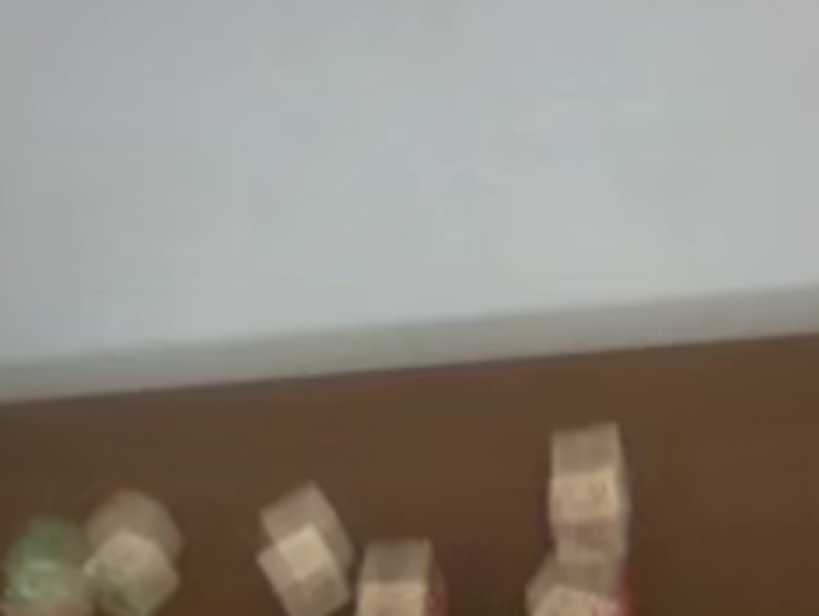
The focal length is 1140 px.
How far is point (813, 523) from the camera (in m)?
0.48
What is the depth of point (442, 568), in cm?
51.8
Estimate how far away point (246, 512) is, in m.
0.59
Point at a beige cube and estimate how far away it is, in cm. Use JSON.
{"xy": [400, 582], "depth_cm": 47.7}
